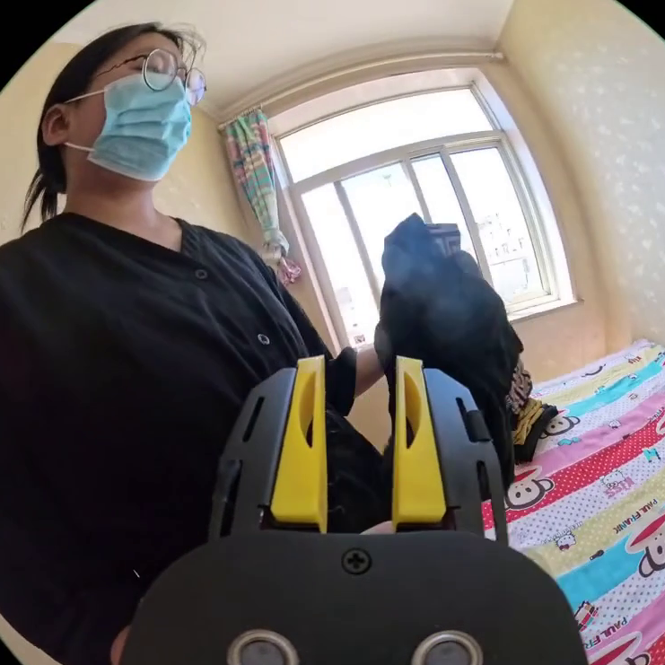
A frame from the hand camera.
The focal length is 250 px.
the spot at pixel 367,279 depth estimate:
1.64 meters
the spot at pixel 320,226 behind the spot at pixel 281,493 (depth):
1.65 meters
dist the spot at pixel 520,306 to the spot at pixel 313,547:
1.81 meters
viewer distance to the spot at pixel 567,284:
1.15 meters
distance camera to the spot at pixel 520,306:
1.35 meters
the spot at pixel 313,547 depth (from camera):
0.04 meters
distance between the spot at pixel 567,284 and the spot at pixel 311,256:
1.72 meters
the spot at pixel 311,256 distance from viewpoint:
1.69 meters
